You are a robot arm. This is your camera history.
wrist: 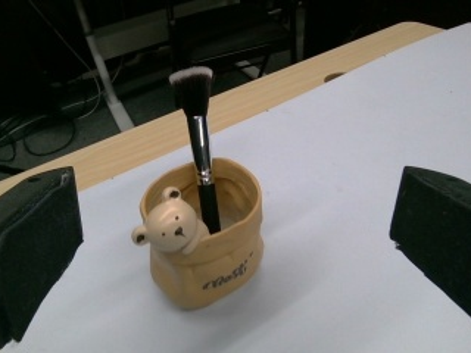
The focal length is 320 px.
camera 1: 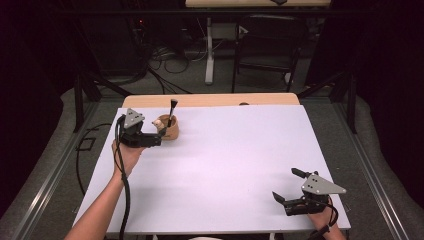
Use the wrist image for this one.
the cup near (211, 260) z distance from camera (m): 0.189
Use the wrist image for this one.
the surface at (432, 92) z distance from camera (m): 0.395
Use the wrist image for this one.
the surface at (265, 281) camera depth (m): 0.232
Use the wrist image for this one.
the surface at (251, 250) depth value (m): 0.211
